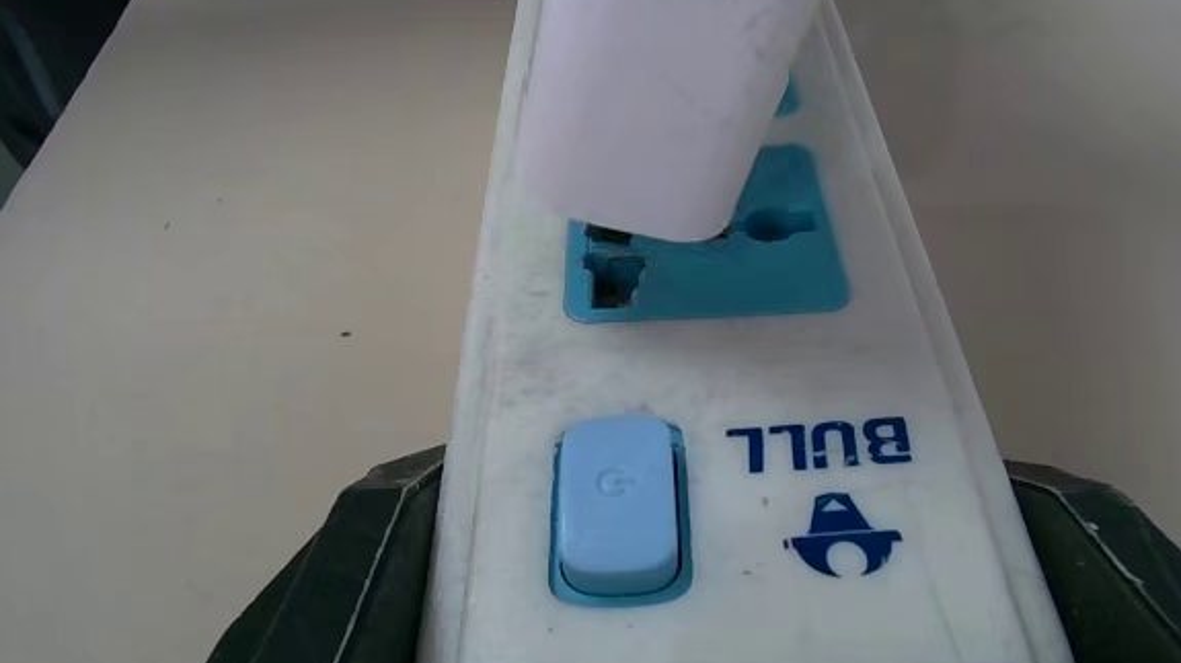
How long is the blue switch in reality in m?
Approx. 0.018 metres
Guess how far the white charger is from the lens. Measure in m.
Approx. 0.067 metres
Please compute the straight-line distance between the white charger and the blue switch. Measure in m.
Approx. 0.039 metres
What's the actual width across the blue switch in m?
Approx. 0.012 metres
